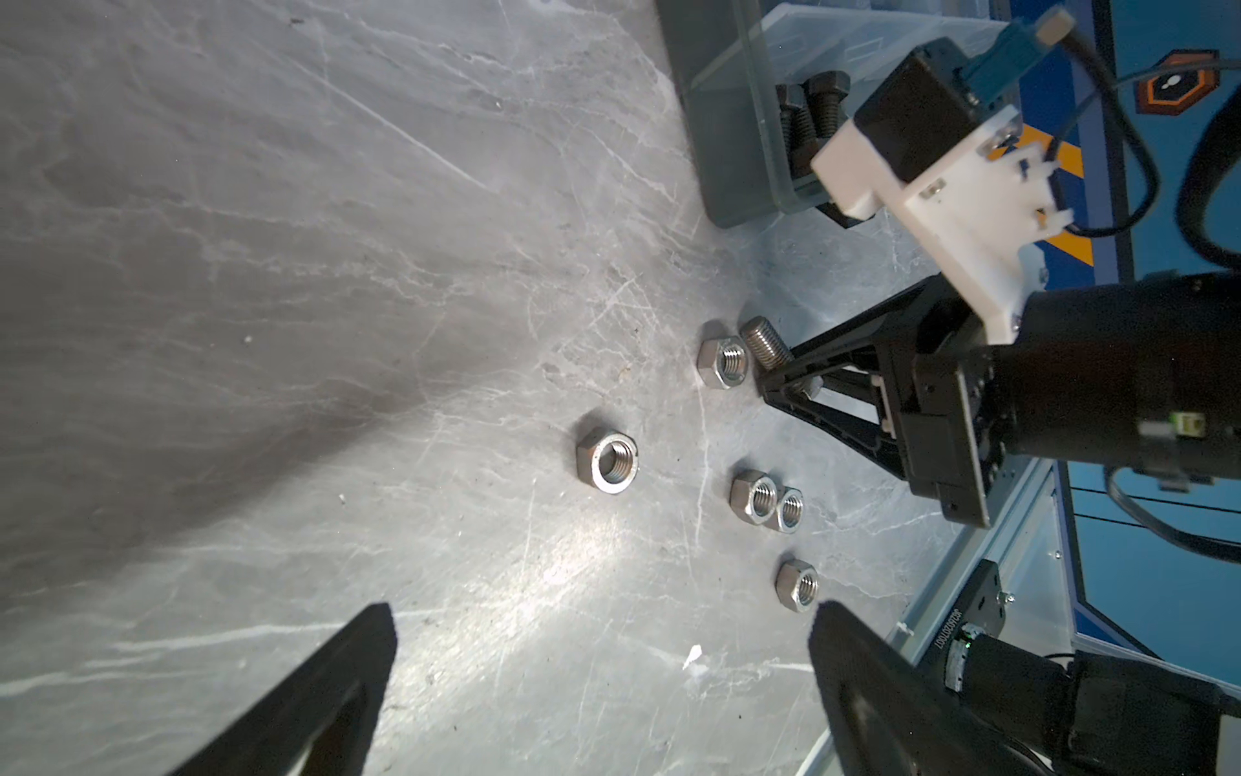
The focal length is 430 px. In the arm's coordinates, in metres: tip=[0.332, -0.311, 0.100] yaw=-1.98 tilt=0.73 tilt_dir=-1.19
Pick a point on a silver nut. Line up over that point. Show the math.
Silver nut: at (605, 448)
Spot straight below the gripper: (492, 531)
Error right in the picture ≈ 0.048 m
Error up in the picture ≈ 0.026 m
Picture right, in the arm's axes = (cos(yaw), sin(yaw)) = (cos(-1.98), sin(-1.98)) = (-0.398, -0.917)
Picture up, in the arm's axes = (-sin(yaw), cos(yaw)) = (0.917, -0.398)
Move = error right * picture right + error up * picture up = 0.048 * (-0.398, -0.917) + 0.026 * (0.917, -0.398) = (0.005, -0.054) m
Target = tip + move = (0.332, -0.311) + (0.005, -0.054) = (0.337, -0.365) m
Distance to move = sqrt(0.005^2 + (-0.054)^2) = 0.054 m
Already lined up (within 0.02 m)? 0.054 >= 0.02, so no
